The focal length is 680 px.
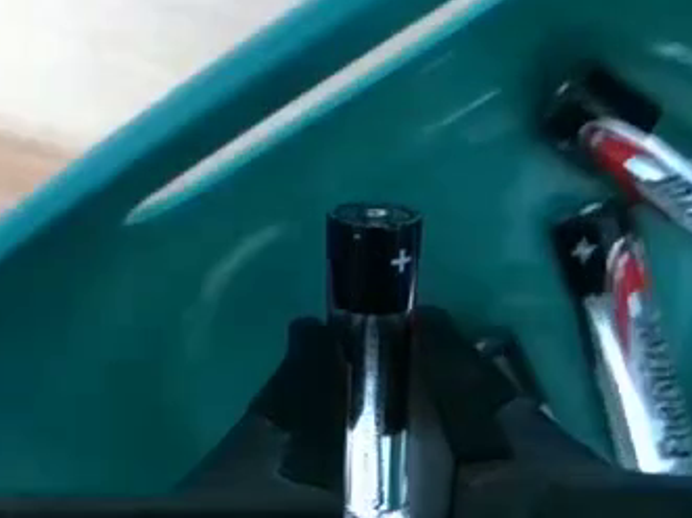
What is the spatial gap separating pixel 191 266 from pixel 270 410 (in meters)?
0.062

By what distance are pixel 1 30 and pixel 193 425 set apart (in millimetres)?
87

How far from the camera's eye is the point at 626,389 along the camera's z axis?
0.121 metres

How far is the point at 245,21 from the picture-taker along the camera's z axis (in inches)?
4.78

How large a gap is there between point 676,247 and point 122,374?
0.346 ft

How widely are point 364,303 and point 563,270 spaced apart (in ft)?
0.143

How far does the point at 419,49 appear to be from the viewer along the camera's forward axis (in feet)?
0.389

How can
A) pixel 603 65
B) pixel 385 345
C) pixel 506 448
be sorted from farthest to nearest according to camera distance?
pixel 603 65, pixel 385 345, pixel 506 448

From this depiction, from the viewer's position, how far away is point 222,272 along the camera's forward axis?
0.426 feet

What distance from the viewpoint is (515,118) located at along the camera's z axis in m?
0.119

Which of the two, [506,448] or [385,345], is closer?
[506,448]

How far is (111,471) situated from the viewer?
135mm

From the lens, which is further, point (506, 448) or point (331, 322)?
point (331, 322)

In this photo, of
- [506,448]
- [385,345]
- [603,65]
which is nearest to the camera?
[506,448]

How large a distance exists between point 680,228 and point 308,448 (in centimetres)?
8.5

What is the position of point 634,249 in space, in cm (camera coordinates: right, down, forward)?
(4.8, -0.2, 11.8)

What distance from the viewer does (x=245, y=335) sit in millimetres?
133

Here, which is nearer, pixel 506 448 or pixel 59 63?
pixel 506 448

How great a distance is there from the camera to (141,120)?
0.123 m

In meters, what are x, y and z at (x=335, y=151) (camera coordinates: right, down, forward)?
(-0.002, -0.020, 0.123)

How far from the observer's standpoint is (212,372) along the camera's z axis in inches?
5.31

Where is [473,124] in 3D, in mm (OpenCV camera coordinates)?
(22, -24, 120)
